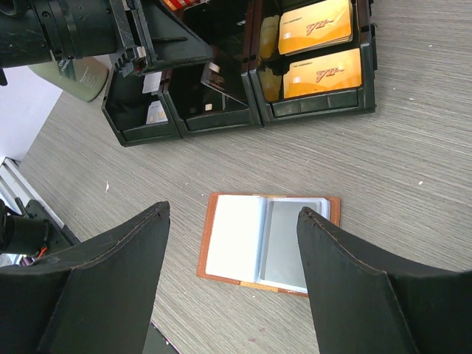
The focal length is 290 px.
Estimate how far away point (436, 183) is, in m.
0.265
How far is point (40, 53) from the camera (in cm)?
23.4
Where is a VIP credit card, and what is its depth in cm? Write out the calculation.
Position in the image: (318, 25)
Endpoints: (279, 33), (351, 17)
Span in pixels = √((351 - 279)² + (33 - 17)²) = 74 px
Actual span ≈ 8.6 cm
Depth = focal length · actual span / span in pixels = 290 · 8.6 / 74 = 33.7 cm
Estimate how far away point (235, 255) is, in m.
0.320
